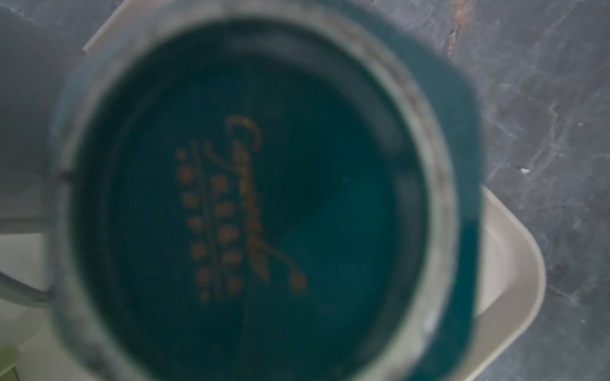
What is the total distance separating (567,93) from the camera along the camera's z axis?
0.138 m

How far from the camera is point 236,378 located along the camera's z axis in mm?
71

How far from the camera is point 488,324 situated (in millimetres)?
131

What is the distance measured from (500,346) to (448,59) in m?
0.148

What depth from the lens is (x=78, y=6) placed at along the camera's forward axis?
0.148m

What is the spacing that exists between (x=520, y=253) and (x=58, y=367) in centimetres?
28.6

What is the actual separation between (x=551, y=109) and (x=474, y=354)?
5.28 inches

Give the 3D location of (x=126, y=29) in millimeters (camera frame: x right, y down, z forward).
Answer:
(-109, -92, 141)

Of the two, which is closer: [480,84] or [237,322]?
[237,322]

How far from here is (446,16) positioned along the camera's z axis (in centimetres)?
14.1

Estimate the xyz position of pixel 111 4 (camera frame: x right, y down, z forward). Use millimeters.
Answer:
(-124, -112, 147)

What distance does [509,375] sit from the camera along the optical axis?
0.136 meters

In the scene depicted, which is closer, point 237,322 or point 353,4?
point 237,322

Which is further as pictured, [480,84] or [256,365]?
[480,84]

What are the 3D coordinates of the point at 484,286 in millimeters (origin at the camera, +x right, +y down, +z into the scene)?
(101, 51, 135)

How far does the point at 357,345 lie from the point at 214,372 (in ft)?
0.141

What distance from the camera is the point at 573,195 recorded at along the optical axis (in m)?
0.137

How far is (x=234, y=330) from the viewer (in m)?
0.065

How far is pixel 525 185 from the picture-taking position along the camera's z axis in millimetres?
137

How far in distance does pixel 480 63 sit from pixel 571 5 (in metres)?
0.056
